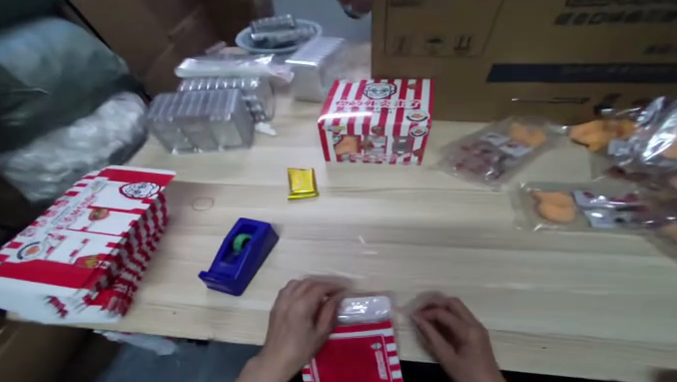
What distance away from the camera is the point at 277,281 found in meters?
0.50

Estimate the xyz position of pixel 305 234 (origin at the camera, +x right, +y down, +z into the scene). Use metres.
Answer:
(-0.060, 0.106, 0.566)

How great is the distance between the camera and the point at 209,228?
1.938ft

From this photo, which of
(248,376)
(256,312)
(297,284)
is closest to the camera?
(248,376)

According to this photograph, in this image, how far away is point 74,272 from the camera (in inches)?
14.20

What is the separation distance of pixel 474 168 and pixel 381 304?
41.0cm

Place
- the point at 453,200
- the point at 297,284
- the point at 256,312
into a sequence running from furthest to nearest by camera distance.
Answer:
1. the point at 453,200
2. the point at 256,312
3. the point at 297,284

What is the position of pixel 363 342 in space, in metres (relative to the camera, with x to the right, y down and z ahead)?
(0.032, 0.255, 0.372)

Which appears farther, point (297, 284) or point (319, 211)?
point (319, 211)

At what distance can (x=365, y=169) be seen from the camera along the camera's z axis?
26.88 inches

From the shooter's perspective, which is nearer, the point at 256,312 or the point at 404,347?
the point at 404,347

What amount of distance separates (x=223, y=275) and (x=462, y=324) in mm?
331

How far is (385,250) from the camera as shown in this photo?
0.52m

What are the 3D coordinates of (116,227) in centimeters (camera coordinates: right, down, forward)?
(-31.1, 6.7, 42.3)

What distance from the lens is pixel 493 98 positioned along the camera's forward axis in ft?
2.37

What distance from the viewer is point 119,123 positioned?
909mm

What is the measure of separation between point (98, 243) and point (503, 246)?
1.959 ft

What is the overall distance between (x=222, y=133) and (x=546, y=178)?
0.68 m

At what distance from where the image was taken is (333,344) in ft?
1.23

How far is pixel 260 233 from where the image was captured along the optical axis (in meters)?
0.50

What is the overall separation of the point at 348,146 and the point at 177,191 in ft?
1.26

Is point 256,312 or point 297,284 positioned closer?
point 297,284

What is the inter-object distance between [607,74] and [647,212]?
13.46 inches
